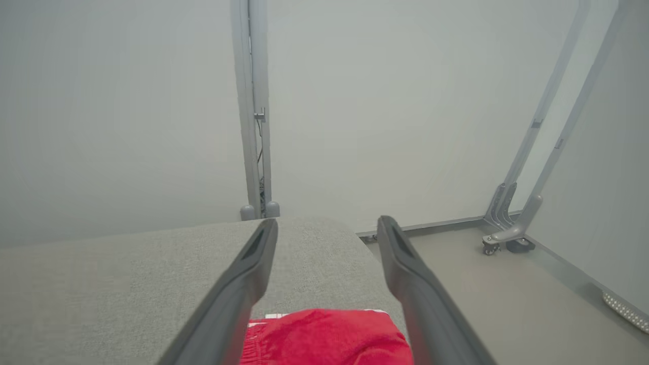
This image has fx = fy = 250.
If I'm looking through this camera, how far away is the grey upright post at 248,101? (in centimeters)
Maybe 58.3 centimeters.
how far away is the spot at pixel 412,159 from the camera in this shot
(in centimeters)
80.5 centimeters or so.
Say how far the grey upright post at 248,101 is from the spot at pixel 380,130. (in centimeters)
Around 36.6 centimeters, point to point.
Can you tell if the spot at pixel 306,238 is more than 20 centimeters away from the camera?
Yes.
